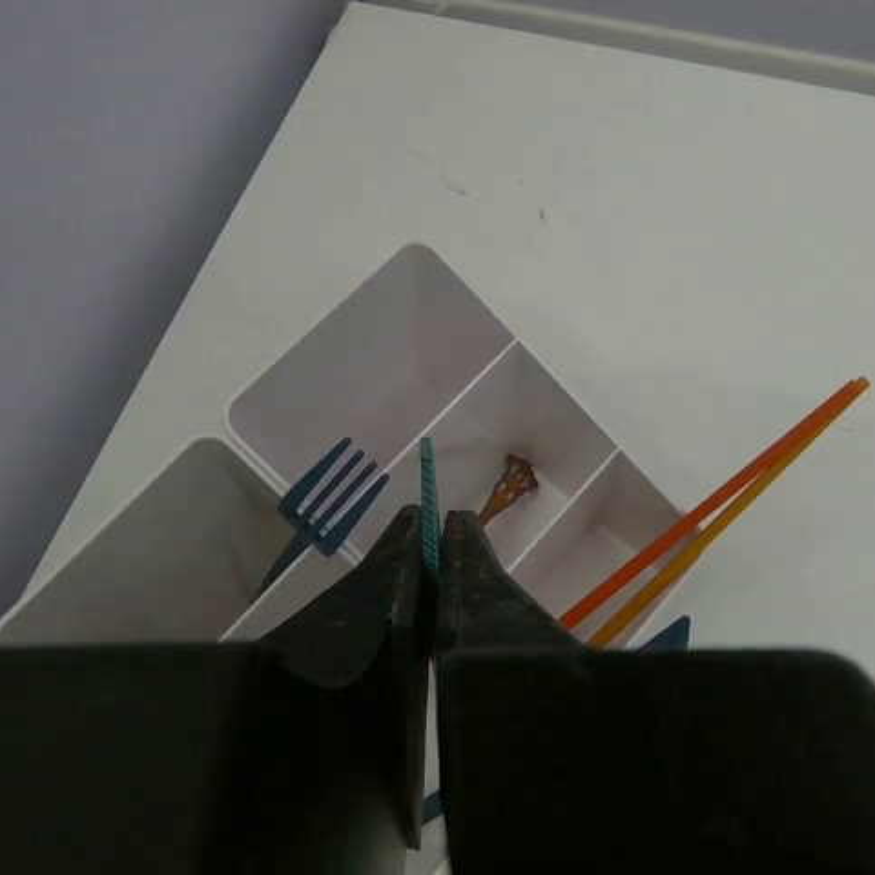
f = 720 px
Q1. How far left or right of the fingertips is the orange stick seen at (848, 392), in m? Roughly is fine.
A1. 0.13 m to the right, more or less.

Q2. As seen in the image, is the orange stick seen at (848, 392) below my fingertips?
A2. No.

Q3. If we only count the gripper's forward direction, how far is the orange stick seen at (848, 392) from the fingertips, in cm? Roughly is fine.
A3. That'd be 7 cm.

